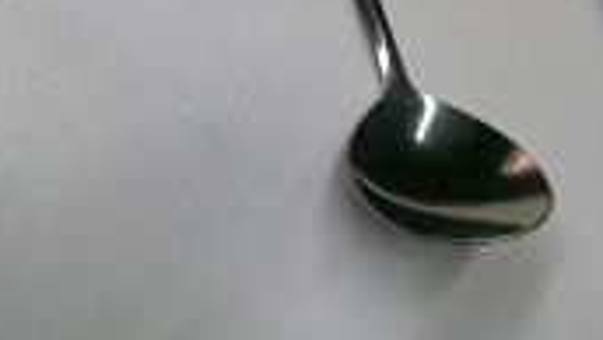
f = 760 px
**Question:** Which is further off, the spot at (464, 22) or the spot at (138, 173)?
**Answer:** spot at (464, 22)

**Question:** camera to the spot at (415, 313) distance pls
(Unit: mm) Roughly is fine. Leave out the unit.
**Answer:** 149

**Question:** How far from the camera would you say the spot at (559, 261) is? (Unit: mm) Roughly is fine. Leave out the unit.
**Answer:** 160

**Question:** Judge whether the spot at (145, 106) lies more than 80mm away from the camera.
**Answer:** yes

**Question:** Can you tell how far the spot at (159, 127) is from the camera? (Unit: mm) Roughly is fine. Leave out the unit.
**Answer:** 164

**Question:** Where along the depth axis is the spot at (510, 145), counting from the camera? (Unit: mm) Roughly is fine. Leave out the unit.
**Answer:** 153

